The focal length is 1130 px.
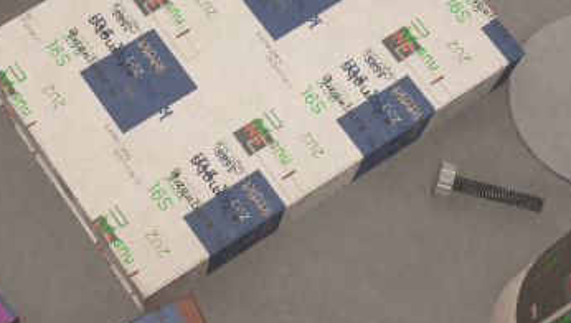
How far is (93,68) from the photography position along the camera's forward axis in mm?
538

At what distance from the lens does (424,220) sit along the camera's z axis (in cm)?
56.8

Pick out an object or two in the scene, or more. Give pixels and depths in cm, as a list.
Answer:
- bolt (479, 188): 56.5 cm

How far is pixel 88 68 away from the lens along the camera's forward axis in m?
0.537

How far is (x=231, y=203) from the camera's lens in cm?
52.1

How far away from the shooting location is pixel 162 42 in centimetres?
54.7

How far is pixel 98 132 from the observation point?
52.6cm

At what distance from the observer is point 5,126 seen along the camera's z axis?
1.833 ft
